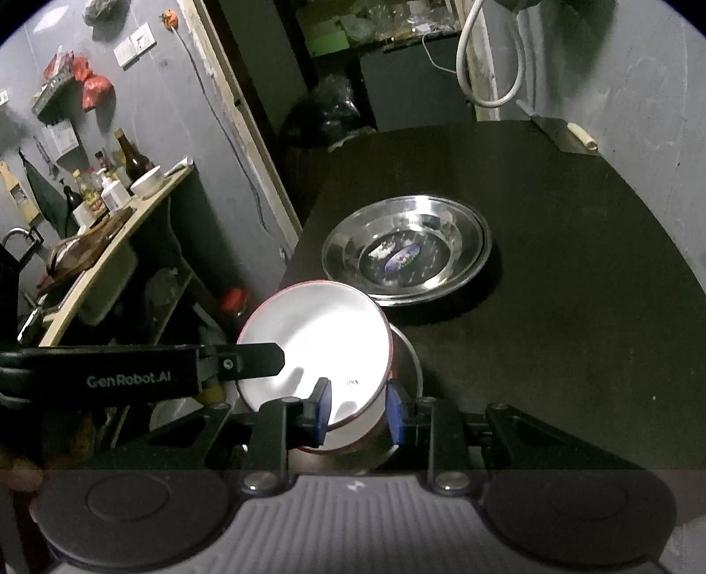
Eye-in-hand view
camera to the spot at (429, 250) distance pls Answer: 32.4 cm
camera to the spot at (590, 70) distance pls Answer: 32.5 cm
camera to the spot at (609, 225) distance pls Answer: 29.3 cm
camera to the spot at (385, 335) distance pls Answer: 16.1 cm
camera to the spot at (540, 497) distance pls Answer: 4.5 cm
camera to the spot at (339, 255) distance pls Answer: 33.1 cm
